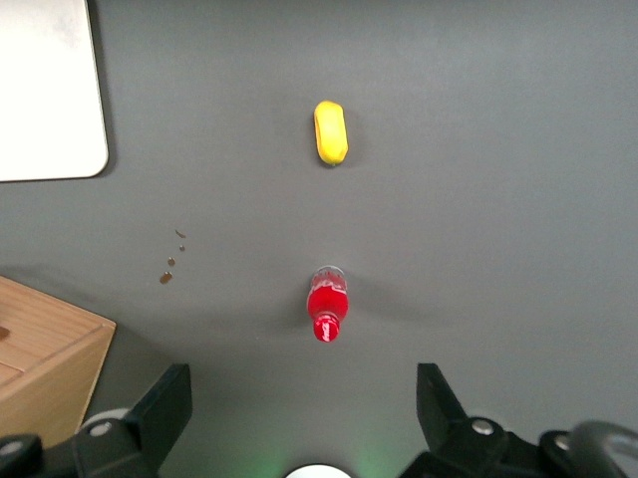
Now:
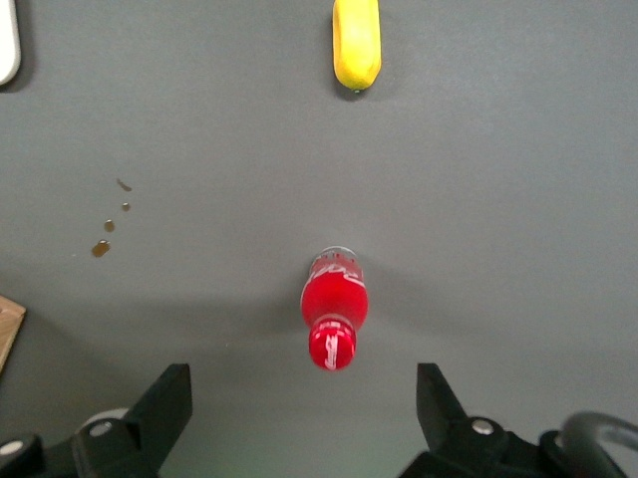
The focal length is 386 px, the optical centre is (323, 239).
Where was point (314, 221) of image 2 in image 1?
[311, 250]
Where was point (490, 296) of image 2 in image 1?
[435, 292]
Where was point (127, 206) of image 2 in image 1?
[182, 248]
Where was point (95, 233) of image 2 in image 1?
[161, 267]
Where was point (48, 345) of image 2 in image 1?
[132, 347]
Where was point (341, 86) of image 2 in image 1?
[323, 161]
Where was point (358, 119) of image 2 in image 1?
[336, 180]
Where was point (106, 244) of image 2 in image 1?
[169, 274]
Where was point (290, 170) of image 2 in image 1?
[293, 217]
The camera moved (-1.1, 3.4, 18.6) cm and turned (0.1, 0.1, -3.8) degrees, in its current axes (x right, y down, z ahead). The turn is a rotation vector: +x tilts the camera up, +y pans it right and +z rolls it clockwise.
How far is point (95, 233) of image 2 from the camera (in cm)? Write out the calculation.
Match in image 1: (161, 267)
Lens distortion: small
Without the rotation = (161, 267) rotated by (-0.1, -0.1, 3.8) degrees = (159, 257)
Parallax in x = 159 - 95 = 64 px
Pixels from centre = 159 - 323 = -164 px
Depth = (focal length * move right - pixels from centre * move ahead) / parallax = (386 * (-1.1) - (-164) * 18.6) / 64 = (-424.6 - (-3050.4)) / 64 = 2625.8 / 64 = 41.0 cm
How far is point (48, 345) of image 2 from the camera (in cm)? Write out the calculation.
Match in image 1: (132, 347)
Lens distortion: small
Without the rotation = (132, 347) rotated by (-0.1, -0.1, 3.8) degrees = (124, 335)
Parallax in x = 124 - 48 = 76 px
Pixels from centre = 124 - 323 = -199 px
Depth = (focal length * move right - pixels from centre * move ahead) / parallax = (386 * (-1.1) - (-199) * 18.6) / 76 = (-424.6 - (-3701.4)) / 76 = 3276.8 / 76 = 43.1 cm
